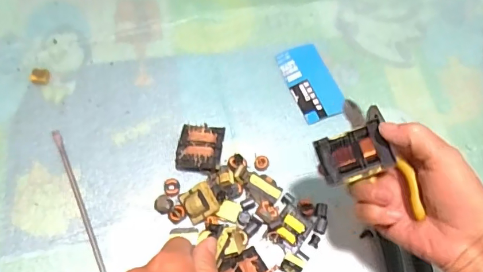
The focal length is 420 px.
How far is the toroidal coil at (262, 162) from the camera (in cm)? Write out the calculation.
Endpoints: (261, 155), (261, 171)
True size ~ 1.9 cm
Size in pixels = 171 - 155 = 16 px
Depth = focal length * true size / size in pixels = 420 * 1.9 / 16 = 49.9 cm
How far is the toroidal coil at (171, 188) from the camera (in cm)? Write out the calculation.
Endpoints: (171, 178), (171, 197)
True size ~ 2.1 cm
Size in pixels = 197 - 178 = 19 px
Depth = focal length * true size / size in pixels = 420 * 2.1 / 19 = 46.4 cm
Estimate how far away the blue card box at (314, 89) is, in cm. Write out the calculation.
Endpoints: (291, 48), (329, 117)
True size ~ 10.1 cm
Size in pixels = sqrt((329 - 291)**2 + (117 - 48)**2) = 79 px
Depth = focal length * true size / size in pixels = 420 * 10.1 / 79 = 53.7 cm
